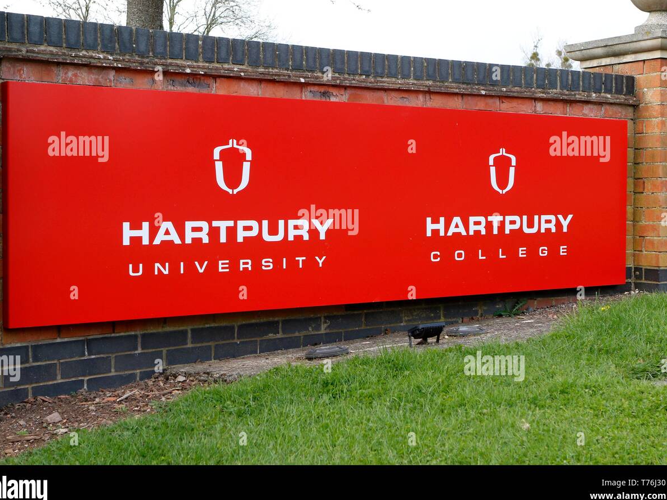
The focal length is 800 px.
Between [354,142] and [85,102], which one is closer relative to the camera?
[85,102]

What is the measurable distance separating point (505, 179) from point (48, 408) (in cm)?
505

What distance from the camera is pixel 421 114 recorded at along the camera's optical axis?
7.82 metres

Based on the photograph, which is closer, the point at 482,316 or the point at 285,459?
the point at 285,459

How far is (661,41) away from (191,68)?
586cm

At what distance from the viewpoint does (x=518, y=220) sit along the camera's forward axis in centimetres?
852

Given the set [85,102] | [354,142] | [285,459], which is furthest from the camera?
[354,142]

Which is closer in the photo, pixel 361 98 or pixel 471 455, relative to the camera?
pixel 471 455

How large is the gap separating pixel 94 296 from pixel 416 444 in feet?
9.67

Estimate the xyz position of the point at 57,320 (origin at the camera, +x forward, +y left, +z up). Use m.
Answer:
(6.03, 2.09, -0.54)

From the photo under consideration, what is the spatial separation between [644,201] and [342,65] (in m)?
4.40

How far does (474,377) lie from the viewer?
5.63 m

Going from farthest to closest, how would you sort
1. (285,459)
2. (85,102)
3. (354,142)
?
1. (354,142)
2. (85,102)
3. (285,459)

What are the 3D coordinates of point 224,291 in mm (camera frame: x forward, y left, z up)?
(6785, 927, -355)

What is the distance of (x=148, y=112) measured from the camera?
20.9 ft

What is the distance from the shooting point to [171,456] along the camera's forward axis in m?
4.53

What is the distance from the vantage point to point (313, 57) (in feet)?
24.0

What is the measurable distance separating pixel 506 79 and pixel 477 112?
652 millimetres

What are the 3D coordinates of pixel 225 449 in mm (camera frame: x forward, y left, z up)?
(4568, 617, -1143)

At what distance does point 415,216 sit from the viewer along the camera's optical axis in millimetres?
7809

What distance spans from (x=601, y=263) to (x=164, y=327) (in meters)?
5.27

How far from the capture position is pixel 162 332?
6646 millimetres

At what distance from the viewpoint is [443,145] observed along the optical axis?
798cm
